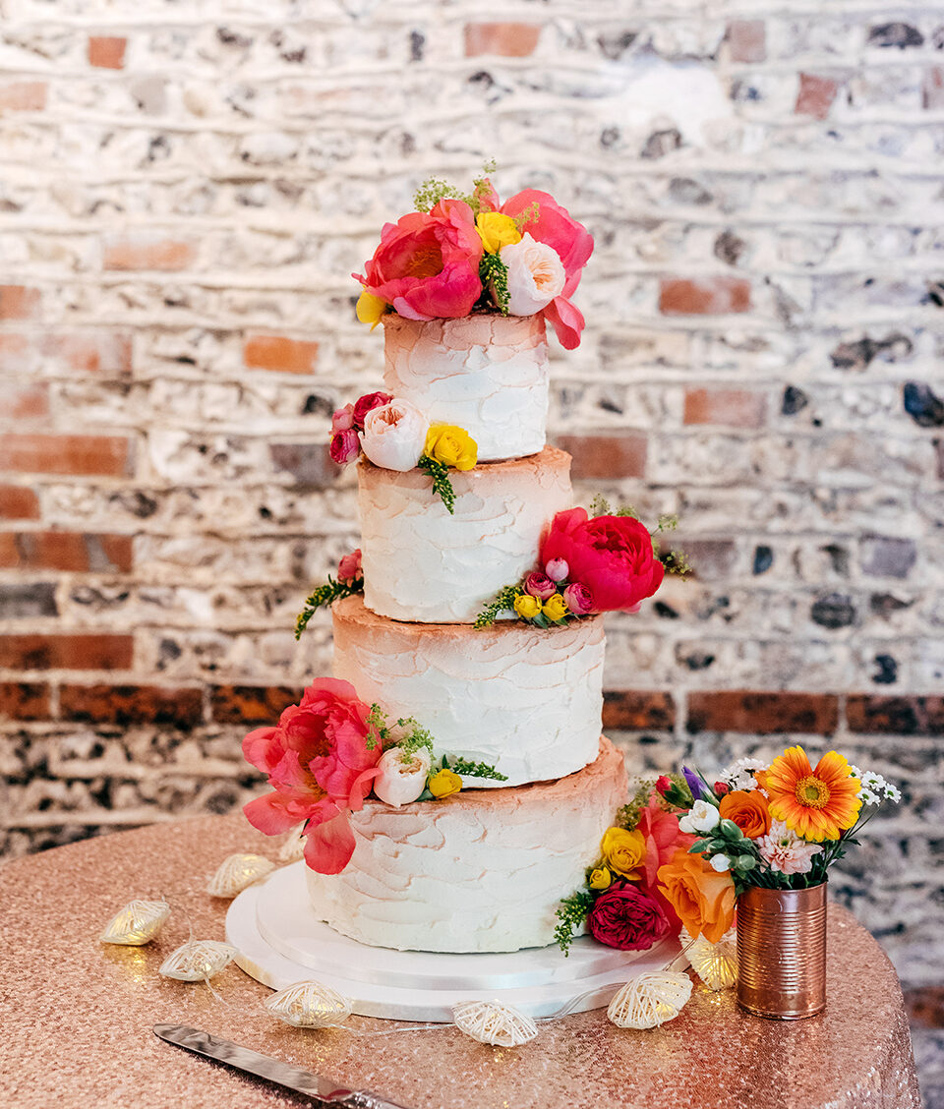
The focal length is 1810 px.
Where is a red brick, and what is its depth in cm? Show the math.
Position in the image: (762, 712)
Edges: (689, 711), (838, 713)
Size in the image = sqrt((838 - 689)**2 + (713 - 711)**2) = 149 px
Actual size ~ 19.9 cm
Depth = focal length * actual size / size in the image = 1810 * 19.9 / 149 = 241.7 cm
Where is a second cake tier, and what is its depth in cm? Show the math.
Position in the image: (484, 687)
Edges: (335, 646), (599, 719)
Size in the image = sqrt((599 - 335)**2 + (719 - 646)**2) = 274 px
Actual size ~ 25.5 cm
Depth = focal length * actual size / size in the image = 1810 * 25.5 / 274 = 168.4 cm
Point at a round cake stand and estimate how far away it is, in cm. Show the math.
Position in the image: (419, 975)
Edges: (226, 938), (663, 968)
Size in the image = sqrt((663 - 226)**2 + (968 - 938)**2) = 438 px
Actual size ~ 39.6 cm
Depth = focal length * actual size / size in the image = 1810 * 39.6 / 438 = 163.6 cm
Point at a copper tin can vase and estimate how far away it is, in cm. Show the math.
Position in the image: (782, 952)
Edges: (782, 890), (782, 1020)
Size in the image = 1020 - 890 = 130 px
Actual size ~ 11.4 cm
Depth = focal length * actual size / size in the image = 1810 * 11.4 / 130 = 158.7 cm
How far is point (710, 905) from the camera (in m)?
1.600
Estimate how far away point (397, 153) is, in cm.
235.8
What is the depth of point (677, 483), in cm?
239.8
